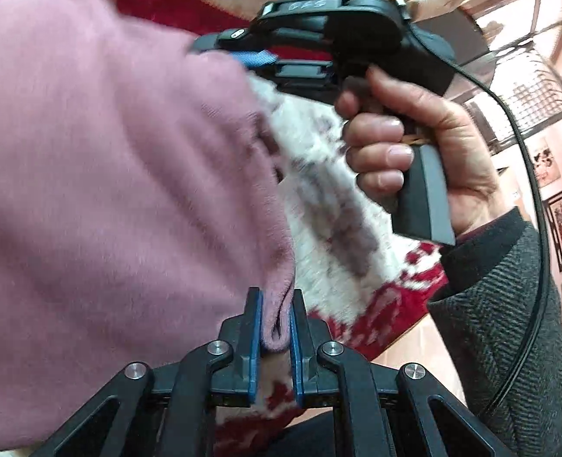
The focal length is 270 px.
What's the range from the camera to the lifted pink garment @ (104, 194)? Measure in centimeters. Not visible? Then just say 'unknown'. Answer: 10.5 cm
